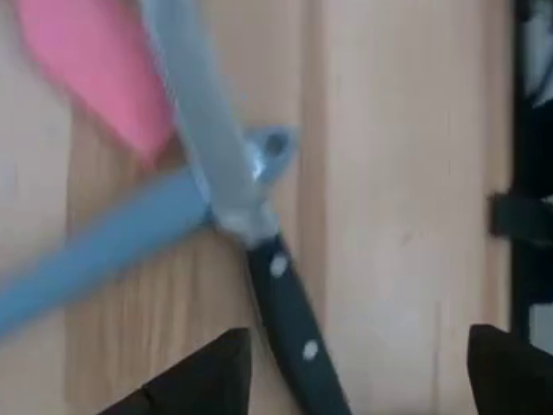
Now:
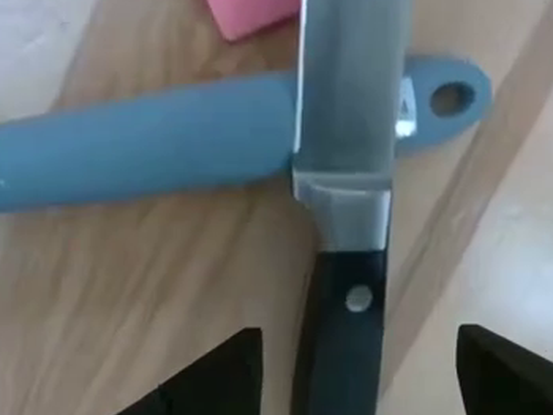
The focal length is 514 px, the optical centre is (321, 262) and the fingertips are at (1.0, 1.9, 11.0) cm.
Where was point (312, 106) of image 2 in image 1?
[208, 173]
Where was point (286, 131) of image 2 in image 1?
[196, 196]
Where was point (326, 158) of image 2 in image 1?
[228, 195]
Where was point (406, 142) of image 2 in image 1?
[263, 177]
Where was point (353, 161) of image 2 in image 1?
[243, 192]
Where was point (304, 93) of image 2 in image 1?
[202, 169]
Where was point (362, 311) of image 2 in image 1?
[287, 269]
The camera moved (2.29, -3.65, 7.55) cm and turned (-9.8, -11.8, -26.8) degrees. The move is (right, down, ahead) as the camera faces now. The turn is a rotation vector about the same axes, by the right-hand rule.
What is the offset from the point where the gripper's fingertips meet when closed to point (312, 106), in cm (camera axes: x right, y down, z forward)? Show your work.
Same point in image 1: (208, 173)
Lens distortion: small
Without the rotation = (208, 173) rotated by (9.8, 11.8, 26.8) degrees = (384, 65)
Disparity in x = 384 - 312 = 72 px
Pixels from centre = 384 - 321 = 63 px
Depth = (focal length * move right - pixels from centre * move ahead) / disparity = (514 * 2.29 - 63 * 7.55) / 72 = (1177.06 - 475.65) / 72 = 701.41 / 72 = 9.7 cm
Right of the camera = (x - centre x) * depth / focal length = (312 - 321) * 9.7 / 514 = -0.2 cm
Down from the camera = (y - centre y) * depth / focal length = (106 - 262) * 9.7 / 514 = -2.9 cm
Offset = (right, down, depth) - fingertips = (-0.2, -2.9, 9.7) - (1.0, 1.9, 11.0) = (-1.2, -4.8, -1.3) cm
Between the fingers? no
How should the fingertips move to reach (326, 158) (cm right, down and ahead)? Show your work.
Same point in image 1: (228, 195)
Lens distortion: small
Without the rotation = (228, 195) rotated by (9.8, 11.8, 26.8) degrees = (392, 95)
Disparity in x = 392 - 326 = 66 px
Pixels from centre = 392 - 321 = 71 px
Depth = (focal length * move right - pixels from centre * move ahead) / disparity = (514 * 2.29 - 71 * 7.55) / 66 = (1177.06 - 536.05) / 66 = 641.01 / 66 = 9.7 cm
Right of the camera = (x - centre x) * depth / focal length = (326 - 321) * 9.7 / 514 = 0.1 cm
Down from the camera = (y - centre y) * depth / focal length = (158 - 262) * 9.7 / 514 = -2.0 cm
Offset = (right, down, depth) - fingertips = (0.1, -2.0, 9.7) - (1.0, 1.9, 11.0) = (-0.9, -3.9, -1.3) cm
Between the fingers? no
